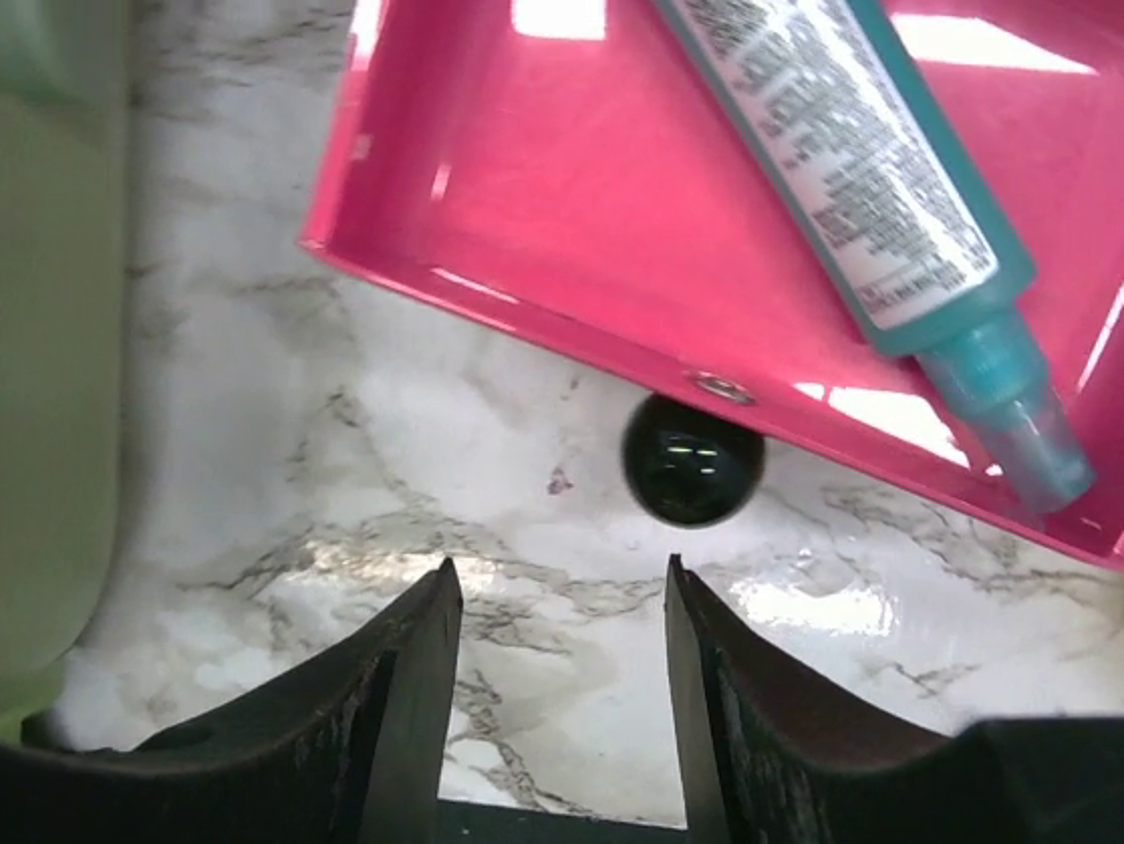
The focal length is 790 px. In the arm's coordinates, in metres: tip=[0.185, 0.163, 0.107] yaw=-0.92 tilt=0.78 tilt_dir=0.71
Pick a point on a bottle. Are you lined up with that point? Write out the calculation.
Bottle: pixel (953, 283)
Going straight down, the gripper lands at: (592, 524)
Error right in the image: about 0.085 m
Error up in the image: about 0.062 m
Image right, in the arm's axes = (cos(yaw), sin(yaw)) = (cos(-0.92), sin(-0.92)) = (0.606, -0.796)
Image up, in the arm's axes = (-sin(yaw), cos(yaw)) = (0.796, 0.606)
Move = error right * image right + error up * image up = 0.085 * (0.606, -0.796) + 0.062 * (0.796, 0.606) = (0.101, -0.030) m
New position = tip + move = (0.185, 0.163) + (0.101, -0.030) = (0.286, 0.133) m
Distance to move = sqrt(0.101^2 + (-0.030)^2) = 0.105 m
Lined up (within 0.02 m)? 0.105 >= 0.02, so no
